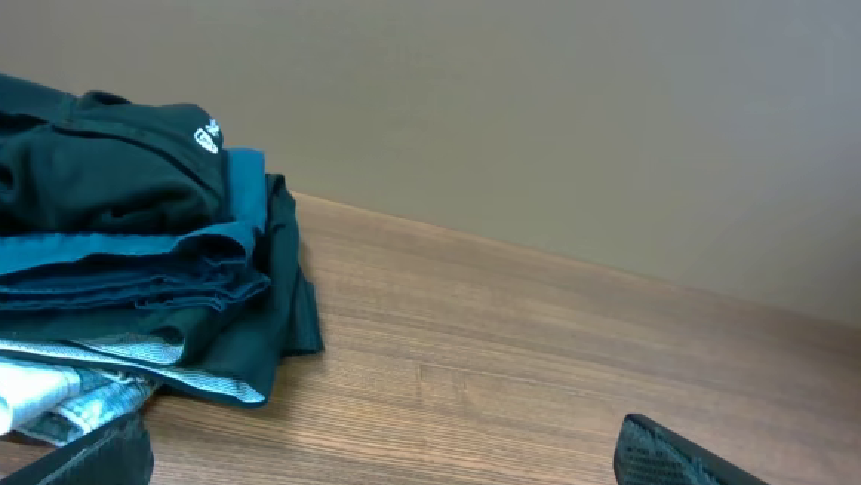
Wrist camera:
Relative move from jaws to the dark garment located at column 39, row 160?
20.4 cm left; 0.6 cm up; 20.7 cm forward
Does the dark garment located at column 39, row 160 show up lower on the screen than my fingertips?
no
